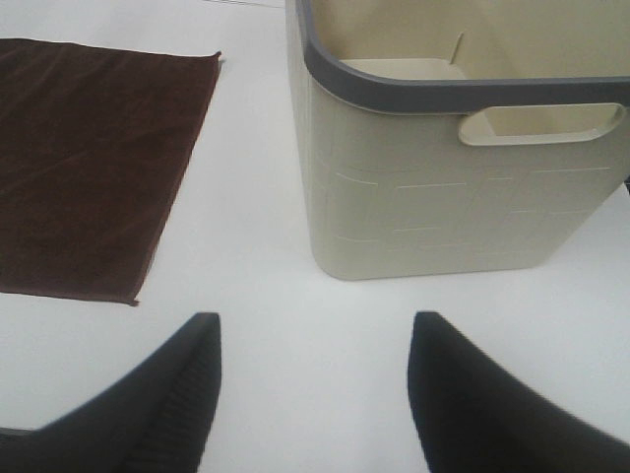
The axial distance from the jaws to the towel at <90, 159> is 37.1 centimeters.
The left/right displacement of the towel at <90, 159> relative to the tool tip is 21.0 centimeters left.
